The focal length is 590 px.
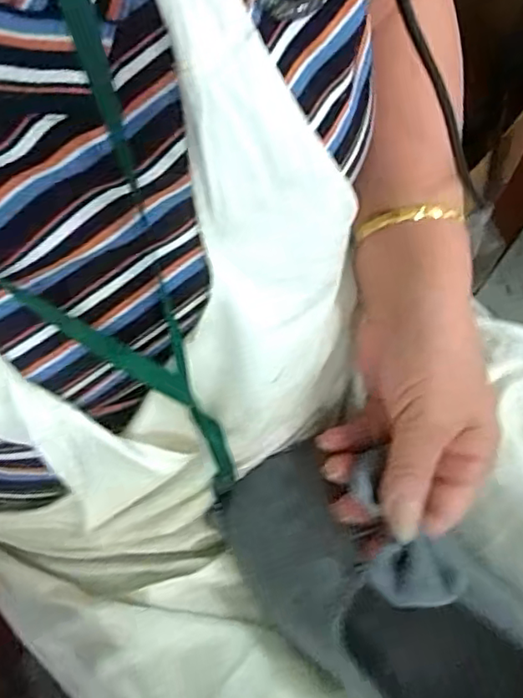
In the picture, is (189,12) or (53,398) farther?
(53,398)

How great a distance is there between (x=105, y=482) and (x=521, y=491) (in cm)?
22.0

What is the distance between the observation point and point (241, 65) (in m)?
0.172

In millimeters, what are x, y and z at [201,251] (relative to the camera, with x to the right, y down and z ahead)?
(-22, -37, 216)

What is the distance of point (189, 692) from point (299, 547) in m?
0.096

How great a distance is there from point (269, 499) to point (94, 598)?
0.367ft

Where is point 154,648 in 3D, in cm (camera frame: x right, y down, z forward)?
(-5.7, 15.9, 33.6)

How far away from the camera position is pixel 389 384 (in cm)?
29.9

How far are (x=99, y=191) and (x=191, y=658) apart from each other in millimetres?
260

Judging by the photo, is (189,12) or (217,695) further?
(217,695)

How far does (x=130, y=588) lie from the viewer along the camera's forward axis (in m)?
0.344

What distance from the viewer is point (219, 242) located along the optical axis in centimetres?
21.4

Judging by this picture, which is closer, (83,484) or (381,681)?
(83,484)

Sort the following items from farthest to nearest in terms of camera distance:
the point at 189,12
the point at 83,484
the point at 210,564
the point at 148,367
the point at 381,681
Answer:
the point at 210,564 → the point at 381,681 → the point at 83,484 → the point at 148,367 → the point at 189,12

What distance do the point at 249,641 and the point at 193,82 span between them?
0.285 meters

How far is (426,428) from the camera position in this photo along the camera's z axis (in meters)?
0.283

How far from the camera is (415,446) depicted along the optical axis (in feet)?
0.942

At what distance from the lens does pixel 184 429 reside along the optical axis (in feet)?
0.897

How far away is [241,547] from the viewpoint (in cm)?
33.6

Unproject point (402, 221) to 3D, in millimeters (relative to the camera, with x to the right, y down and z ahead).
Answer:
(75, -69, 310)

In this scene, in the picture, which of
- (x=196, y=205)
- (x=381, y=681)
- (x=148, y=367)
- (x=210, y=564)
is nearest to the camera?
(x=196, y=205)

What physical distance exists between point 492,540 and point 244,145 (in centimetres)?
25.8

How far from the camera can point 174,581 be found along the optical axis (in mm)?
346
